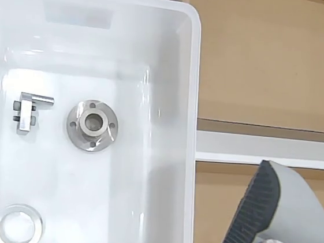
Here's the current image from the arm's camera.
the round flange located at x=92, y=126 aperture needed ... 56 millimeters.
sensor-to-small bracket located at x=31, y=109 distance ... 288 millimeters.
